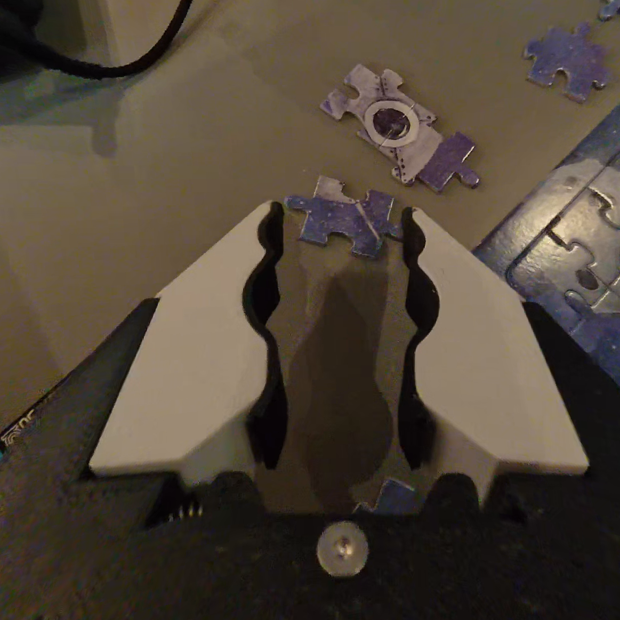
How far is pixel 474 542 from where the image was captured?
5.3 cm

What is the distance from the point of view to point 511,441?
0.218ft

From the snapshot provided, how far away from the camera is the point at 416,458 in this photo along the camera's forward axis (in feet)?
0.266

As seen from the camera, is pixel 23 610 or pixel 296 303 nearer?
pixel 23 610

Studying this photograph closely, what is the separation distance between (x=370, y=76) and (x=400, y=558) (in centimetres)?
17.5

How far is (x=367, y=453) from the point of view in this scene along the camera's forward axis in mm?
152

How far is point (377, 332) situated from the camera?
0.517ft

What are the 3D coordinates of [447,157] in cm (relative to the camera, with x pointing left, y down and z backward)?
(-5.7, -6.3, -16.4)

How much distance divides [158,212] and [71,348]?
2.23 inches

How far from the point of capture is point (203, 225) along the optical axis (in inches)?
6.56

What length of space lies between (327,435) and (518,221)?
0.109 metres

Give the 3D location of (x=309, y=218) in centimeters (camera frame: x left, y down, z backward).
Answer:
(-0.1, -3.7, -16.4)

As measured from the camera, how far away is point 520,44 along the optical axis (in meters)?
0.170

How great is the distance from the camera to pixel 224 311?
3.68 inches

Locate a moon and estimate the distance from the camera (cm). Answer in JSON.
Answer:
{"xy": [614, 254], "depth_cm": 15.6}

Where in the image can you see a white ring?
(397, 127)

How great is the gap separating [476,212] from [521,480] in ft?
0.403
